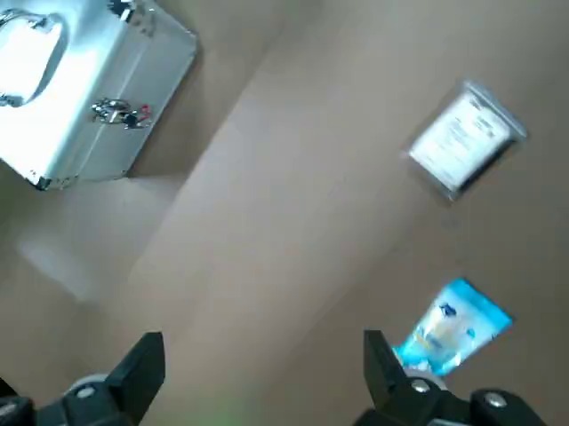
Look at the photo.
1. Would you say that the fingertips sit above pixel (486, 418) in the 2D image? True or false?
True.
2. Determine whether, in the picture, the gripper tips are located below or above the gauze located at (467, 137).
Below.
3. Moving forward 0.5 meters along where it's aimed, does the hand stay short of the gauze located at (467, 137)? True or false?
False.
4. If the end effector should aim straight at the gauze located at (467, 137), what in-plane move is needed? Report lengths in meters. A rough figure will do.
0.22 to the right / 0.12 up
